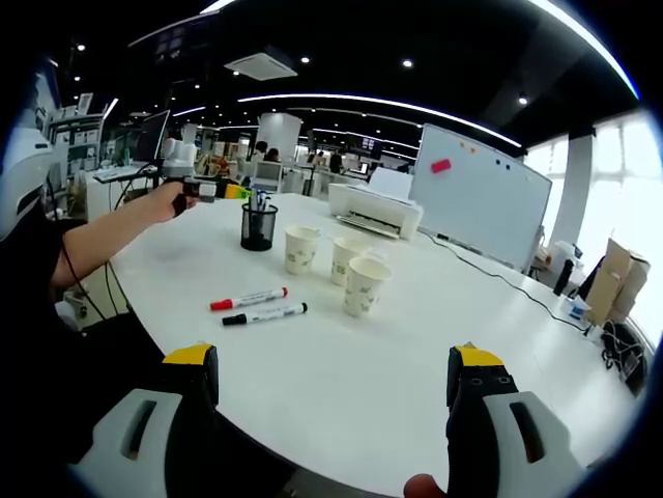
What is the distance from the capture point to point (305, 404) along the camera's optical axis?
186 mm

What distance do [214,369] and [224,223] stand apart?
629 millimetres

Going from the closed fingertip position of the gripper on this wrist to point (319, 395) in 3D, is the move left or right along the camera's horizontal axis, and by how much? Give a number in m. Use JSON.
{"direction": "left", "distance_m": 0.027}

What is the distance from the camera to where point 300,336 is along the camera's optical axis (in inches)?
11.13

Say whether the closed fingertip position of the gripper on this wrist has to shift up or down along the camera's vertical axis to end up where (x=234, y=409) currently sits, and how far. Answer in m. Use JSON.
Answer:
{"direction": "down", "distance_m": 0.102}

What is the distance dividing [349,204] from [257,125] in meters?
5.430

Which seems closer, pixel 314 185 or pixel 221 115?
pixel 314 185

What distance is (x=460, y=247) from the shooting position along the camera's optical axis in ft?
3.488

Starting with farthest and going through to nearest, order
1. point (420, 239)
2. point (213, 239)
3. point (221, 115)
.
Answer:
point (221, 115), point (420, 239), point (213, 239)

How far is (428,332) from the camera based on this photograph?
1.124 feet

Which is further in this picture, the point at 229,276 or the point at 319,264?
the point at 319,264

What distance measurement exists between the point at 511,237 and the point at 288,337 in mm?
1337

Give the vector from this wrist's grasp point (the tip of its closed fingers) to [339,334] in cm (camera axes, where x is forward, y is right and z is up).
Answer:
(17.7, -0.4, -6.7)

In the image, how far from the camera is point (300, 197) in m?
1.329

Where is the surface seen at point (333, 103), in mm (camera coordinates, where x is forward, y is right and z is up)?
(4419, -26, 3623)

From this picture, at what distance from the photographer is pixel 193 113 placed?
4.525 meters

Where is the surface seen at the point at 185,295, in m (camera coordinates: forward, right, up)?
(0.288, -0.241, -0.071)

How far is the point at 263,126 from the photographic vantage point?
4.701 meters

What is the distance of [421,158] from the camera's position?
107.7 cm

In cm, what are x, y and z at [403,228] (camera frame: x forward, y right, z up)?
(91.0, 30.2, 9.9)

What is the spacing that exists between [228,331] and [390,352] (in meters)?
0.230

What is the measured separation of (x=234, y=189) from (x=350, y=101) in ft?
17.341

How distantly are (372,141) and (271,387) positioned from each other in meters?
3.487

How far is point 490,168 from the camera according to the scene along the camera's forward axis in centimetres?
93.0

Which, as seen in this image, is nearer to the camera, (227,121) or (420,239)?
(420,239)

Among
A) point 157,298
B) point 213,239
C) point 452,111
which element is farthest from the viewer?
point 452,111

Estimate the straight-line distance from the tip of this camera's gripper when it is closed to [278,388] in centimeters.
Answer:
13.7
